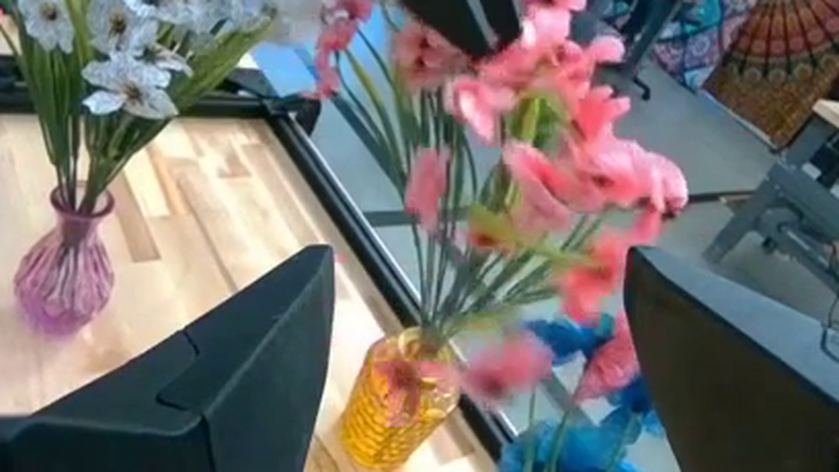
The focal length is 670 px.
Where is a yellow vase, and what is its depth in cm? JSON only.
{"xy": [398, 409], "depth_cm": 45.9}
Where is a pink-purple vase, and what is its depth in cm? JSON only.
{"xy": [64, 267], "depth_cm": 43.6}
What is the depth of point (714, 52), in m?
4.78
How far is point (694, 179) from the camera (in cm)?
351.3
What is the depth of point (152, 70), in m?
0.27
